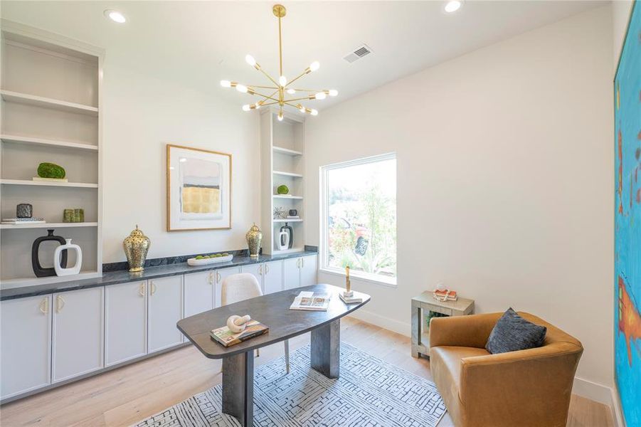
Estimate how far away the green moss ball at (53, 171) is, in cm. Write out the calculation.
Edge pixels: (36, 170), (66, 172)
True size ~ 27.3 cm
Size in the image = sqrt((66 - 36)**2 + (172 - 170)**2) = 30 px
Focal length ~ 260 px
Distance from the camera = focal length * true size / size in the image = 260 * 27.3 / 30 = 236.6 cm
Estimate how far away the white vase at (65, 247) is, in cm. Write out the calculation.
Edge pixels: (68, 238), (68, 275)
True size ~ 34.2 cm
Size in the image = 275 - 238 = 37 px
Distance from the camera = focal length * true size / size in the image = 260 * 34.2 / 37 = 240.3 cm
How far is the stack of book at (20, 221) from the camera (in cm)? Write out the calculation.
Edge pixels: (0, 221), (45, 220)
True size ~ 38.9 cm
Size in the image = sqrt((45 - 0)**2 + (221 - 220)**2) = 45 px
Distance from the camera = focal length * true size / size in the image = 260 * 38.9 / 45 = 224.8 cm
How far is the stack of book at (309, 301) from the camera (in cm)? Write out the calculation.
Edge pixels: (293, 300), (329, 302)
True size ~ 30.1 cm
Size in the image = sqrt((329 - 293)**2 + (302 - 300)**2) = 36 px
Distance from the camera = focal length * true size / size in the image = 260 * 30.1 / 36 = 217.4 cm
